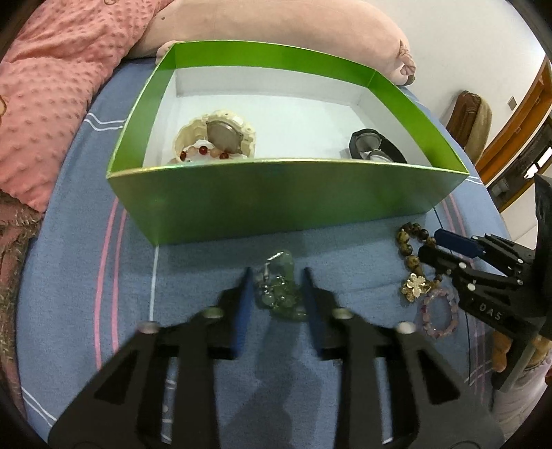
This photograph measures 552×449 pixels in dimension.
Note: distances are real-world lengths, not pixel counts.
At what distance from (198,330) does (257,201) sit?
0.219 ft

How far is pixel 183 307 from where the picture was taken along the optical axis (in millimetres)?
111

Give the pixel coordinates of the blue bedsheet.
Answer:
[79,276]

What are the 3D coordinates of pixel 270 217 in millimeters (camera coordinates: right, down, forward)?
(-3, -2, 124)

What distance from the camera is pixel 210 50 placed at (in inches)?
6.85

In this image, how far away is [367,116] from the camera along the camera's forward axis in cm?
27.4

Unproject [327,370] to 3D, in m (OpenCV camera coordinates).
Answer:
(0.033, 0.095, 0.107)

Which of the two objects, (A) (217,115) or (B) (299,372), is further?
(A) (217,115)

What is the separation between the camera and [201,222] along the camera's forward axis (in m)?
0.115

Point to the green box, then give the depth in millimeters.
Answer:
[276,200], 110 millimeters

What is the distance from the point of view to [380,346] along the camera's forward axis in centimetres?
6.1

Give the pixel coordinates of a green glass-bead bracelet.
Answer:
(280, 294)

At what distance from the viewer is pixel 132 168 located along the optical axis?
9.1 cm

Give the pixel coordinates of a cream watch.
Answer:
(217,137)

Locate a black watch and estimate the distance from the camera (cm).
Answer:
(374,148), 20.7 cm

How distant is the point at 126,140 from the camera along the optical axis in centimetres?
8.0

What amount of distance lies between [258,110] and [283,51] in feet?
0.275

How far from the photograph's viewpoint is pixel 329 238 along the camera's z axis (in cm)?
15.7

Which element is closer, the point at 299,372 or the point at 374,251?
the point at 299,372

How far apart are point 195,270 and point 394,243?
163 millimetres

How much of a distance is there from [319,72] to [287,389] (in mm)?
325

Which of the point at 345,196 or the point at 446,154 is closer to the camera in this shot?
the point at 345,196
